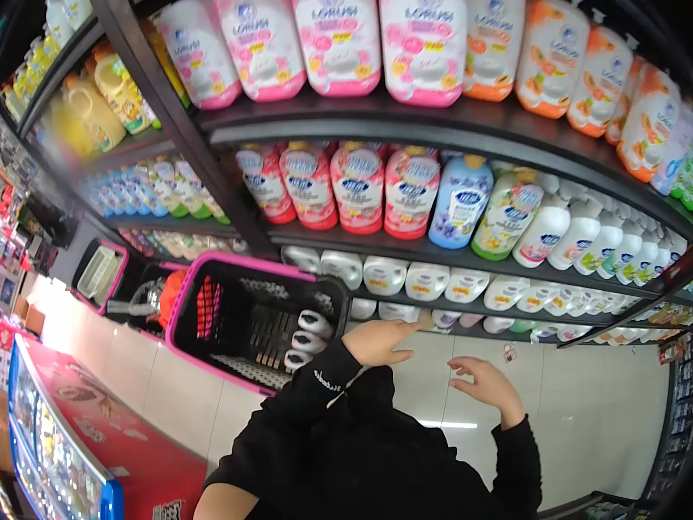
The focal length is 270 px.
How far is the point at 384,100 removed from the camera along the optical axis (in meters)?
0.343

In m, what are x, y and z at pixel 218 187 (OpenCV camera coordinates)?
(-0.272, -0.158, 0.510)

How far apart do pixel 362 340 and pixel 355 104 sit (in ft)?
1.122

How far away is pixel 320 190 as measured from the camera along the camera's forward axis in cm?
52.1

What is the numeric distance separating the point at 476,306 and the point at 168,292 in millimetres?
1197

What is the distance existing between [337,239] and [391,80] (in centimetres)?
44.5

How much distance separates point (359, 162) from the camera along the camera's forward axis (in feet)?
1.423

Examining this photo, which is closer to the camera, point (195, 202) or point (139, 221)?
point (195, 202)

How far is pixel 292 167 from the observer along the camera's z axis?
18.38 inches

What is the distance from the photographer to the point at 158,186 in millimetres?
586

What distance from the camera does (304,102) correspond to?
356mm

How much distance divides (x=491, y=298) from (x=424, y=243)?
0.384m

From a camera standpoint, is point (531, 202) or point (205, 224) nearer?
point (531, 202)

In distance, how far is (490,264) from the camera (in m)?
0.606

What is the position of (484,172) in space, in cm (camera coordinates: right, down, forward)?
(24.3, -15.2, 40.5)

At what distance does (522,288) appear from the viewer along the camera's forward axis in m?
0.697

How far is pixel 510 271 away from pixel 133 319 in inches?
60.11

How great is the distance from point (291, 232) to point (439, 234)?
36.6 centimetres

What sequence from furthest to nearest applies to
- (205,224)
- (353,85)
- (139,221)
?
(139,221)
(205,224)
(353,85)

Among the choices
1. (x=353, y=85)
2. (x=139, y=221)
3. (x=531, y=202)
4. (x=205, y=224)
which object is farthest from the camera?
(x=139, y=221)

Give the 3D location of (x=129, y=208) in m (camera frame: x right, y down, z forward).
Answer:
(-0.782, -0.194, 0.719)

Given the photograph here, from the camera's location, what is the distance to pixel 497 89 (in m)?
0.289

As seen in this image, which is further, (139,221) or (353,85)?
(139,221)
